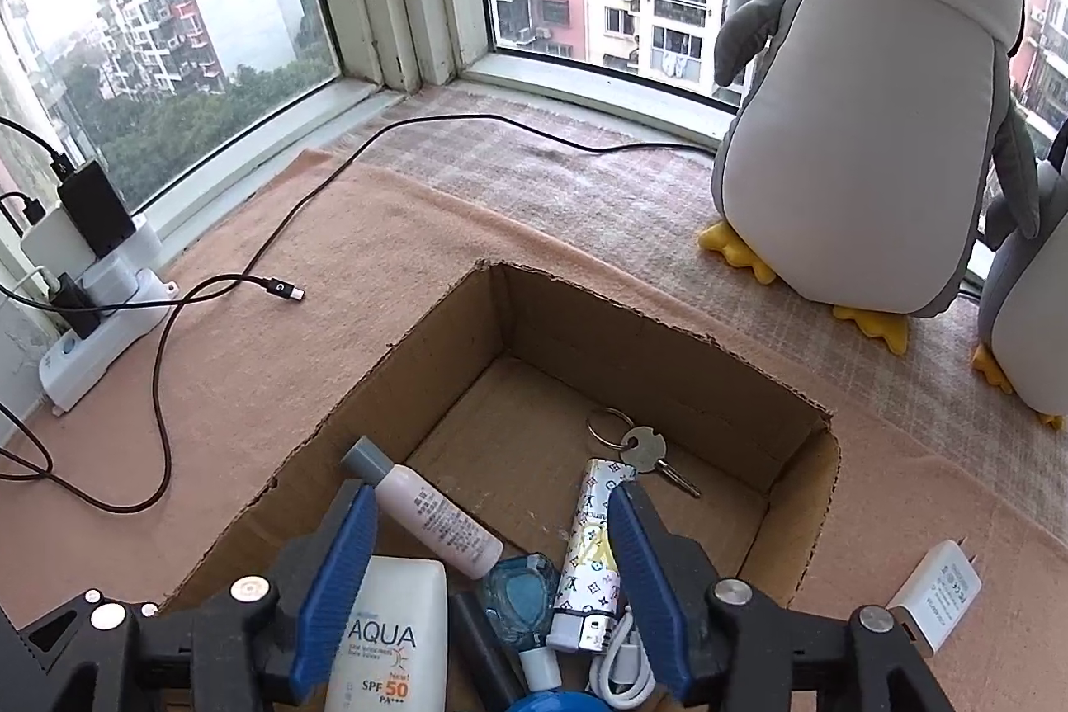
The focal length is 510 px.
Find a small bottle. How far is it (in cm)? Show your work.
Location: (435, 516)
Edges: (348, 451), (492, 567)
Span in the image = sqrt((492 - 348)^2 + (567 - 451)^2) = 185 px
Physical span: about 7.1 cm
Depth = focal length * physical span / span in the image = 510 * 7.1 / 185 = 19.6 cm
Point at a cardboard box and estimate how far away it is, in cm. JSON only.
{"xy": [794, 529], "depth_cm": 15.4}
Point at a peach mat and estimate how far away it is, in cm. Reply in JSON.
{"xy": [323, 364], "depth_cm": 28.0}
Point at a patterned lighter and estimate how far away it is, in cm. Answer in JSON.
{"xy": [592, 554], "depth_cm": 18.3}
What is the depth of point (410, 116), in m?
0.442
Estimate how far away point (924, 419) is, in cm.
21.3
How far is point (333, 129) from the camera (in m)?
0.439
